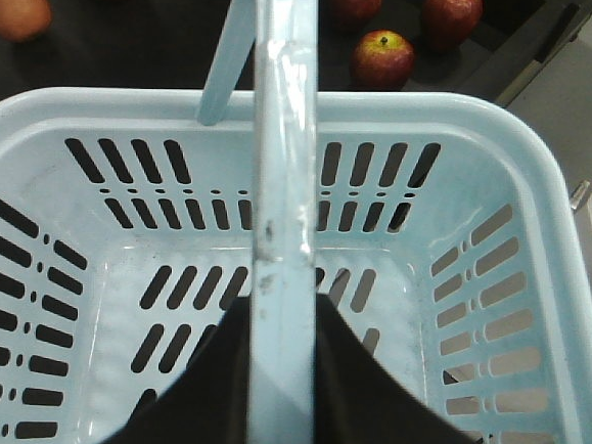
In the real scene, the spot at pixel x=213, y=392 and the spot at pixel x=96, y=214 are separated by 0.26 m, point to point.
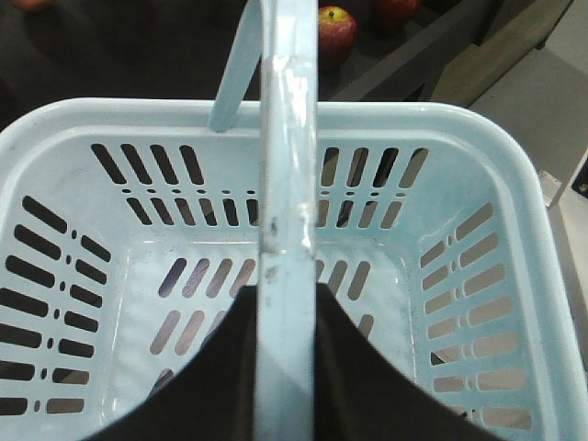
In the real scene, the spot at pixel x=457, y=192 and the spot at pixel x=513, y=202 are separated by 0.04 m, point to point.
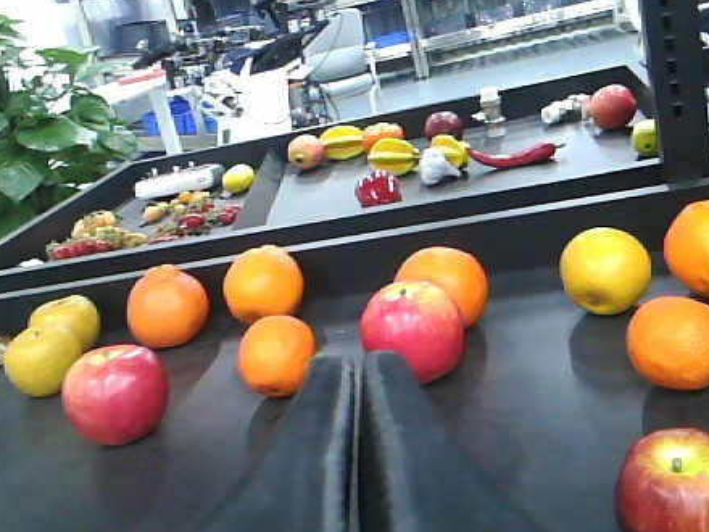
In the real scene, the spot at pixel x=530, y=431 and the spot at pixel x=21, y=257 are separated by 1.05 m, point to point.
